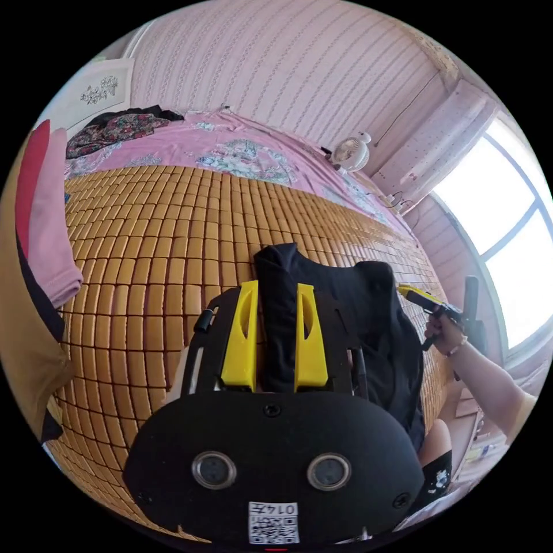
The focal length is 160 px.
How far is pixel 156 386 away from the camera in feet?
0.414

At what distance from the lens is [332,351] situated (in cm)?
7.2

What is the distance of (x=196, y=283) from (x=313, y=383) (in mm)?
196

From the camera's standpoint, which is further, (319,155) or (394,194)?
(394,194)

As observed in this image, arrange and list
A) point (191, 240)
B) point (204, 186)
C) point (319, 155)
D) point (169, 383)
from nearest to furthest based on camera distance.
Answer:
1. point (169, 383)
2. point (191, 240)
3. point (204, 186)
4. point (319, 155)

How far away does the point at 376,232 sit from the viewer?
596mm

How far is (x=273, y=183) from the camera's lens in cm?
43.2

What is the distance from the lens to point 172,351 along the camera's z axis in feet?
0.500

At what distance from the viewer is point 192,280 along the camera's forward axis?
0.203 metres

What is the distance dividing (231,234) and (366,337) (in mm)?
333

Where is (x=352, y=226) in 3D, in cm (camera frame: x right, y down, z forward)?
(25.4, -19.3, 50.6)

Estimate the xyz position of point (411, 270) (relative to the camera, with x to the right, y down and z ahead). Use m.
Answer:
(0.627, -0.056, 0.612)

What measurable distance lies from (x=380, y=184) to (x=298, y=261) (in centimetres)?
203.3

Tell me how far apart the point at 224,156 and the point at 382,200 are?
1178mm

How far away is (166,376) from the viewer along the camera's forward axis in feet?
0.448

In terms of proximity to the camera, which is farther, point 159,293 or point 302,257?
point 302,257

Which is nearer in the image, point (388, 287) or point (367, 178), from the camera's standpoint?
point (388, 287)

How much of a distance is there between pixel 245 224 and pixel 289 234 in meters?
0.097

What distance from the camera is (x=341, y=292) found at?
0.324m

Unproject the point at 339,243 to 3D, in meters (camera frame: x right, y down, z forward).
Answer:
(0.161, -0.102, 0.407)

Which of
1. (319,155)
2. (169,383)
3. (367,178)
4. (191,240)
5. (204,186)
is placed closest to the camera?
(169,383)

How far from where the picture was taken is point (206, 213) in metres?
0.271

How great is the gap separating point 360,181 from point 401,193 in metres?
0.756
